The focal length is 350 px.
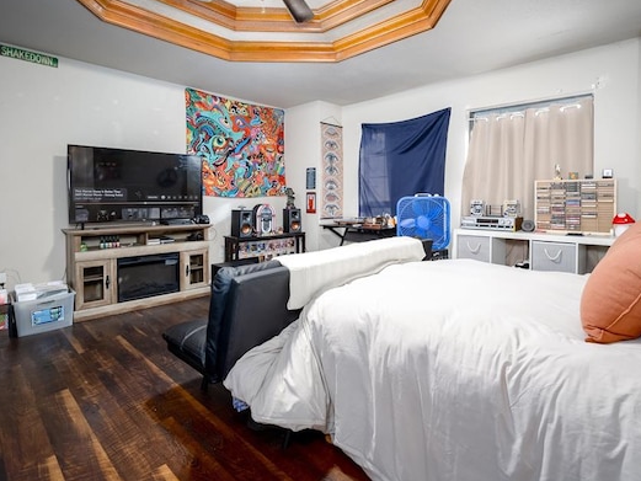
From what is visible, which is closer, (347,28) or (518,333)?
(518,333)

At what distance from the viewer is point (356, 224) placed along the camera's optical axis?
414cm

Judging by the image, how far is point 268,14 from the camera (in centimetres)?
299

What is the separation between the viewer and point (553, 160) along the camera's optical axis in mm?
3212

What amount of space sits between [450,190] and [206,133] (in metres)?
3.00

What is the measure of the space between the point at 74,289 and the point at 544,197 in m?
4.32

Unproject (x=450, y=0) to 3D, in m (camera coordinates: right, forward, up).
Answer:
(0.89, 2.33, 1.64)

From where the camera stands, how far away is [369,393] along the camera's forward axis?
1284mm

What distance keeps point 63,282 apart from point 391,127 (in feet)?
12.7

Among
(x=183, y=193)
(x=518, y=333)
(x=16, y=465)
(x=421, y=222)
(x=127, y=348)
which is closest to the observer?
(x=518, y=333)

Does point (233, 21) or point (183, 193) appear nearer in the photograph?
point (233, 21)

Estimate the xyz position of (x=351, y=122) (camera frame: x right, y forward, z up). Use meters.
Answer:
(0.44, 4.89, 1.65)

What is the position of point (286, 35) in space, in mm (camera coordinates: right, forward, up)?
(-297, 3147, 1831)

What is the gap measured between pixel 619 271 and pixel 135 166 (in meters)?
3.92

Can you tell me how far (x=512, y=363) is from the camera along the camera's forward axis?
37.7 inches

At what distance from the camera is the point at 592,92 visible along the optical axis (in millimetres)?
2986

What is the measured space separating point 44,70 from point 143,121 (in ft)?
2.84

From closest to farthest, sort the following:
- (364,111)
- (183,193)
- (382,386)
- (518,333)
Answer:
1. (518,333)
2. (382,386)
3. (183,193)
4. (364,111)

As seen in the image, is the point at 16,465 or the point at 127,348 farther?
the point at 127,348

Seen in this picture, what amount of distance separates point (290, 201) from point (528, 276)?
11.8ft

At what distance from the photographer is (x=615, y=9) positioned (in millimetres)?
2360

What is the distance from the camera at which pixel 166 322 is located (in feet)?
10.4

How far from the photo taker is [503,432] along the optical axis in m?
0.95
